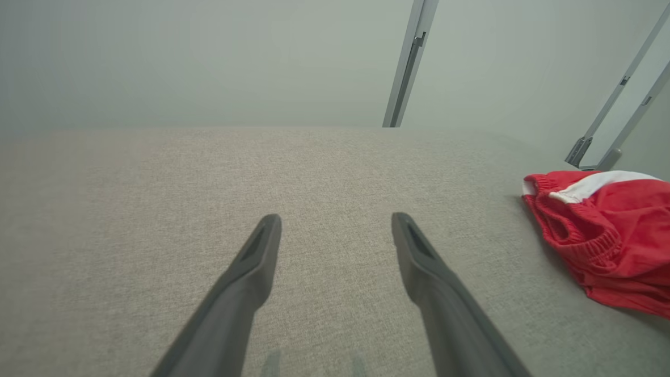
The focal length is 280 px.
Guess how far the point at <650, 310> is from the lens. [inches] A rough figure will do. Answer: About 8 inches
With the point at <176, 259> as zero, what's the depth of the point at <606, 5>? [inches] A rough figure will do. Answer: About 27 inches
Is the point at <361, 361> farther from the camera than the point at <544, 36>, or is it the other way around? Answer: The point at <544, 36>
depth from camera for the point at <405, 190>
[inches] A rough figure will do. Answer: About 12 inches
